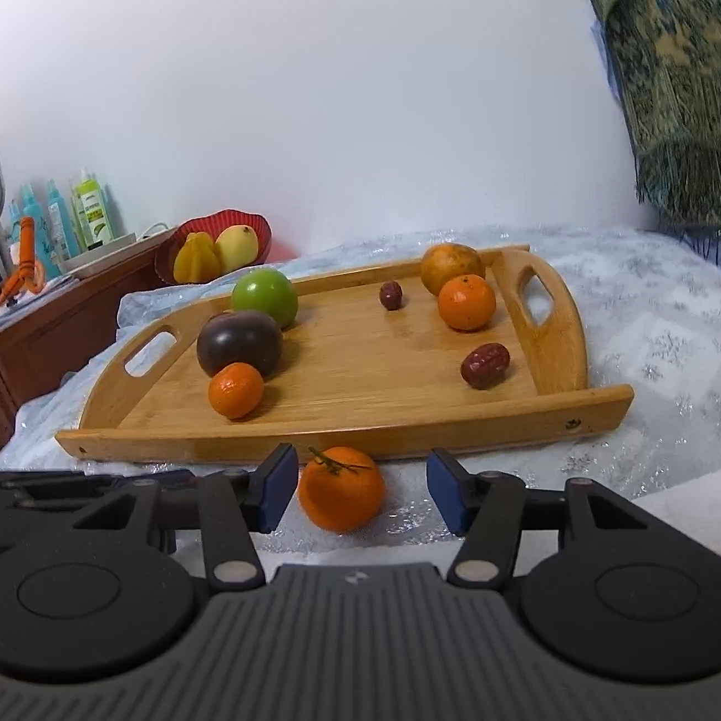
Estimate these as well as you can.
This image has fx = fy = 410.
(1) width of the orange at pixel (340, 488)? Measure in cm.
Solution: ~4.0 cm.
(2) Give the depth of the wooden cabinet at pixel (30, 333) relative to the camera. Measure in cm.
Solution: ~43.7 cm.
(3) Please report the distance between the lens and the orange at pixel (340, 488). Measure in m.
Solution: ~0.174 m.
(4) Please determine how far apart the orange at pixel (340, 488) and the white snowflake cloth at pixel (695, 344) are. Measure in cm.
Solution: ~26.1 cm.
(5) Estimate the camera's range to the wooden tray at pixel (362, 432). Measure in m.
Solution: ~0.196 m.
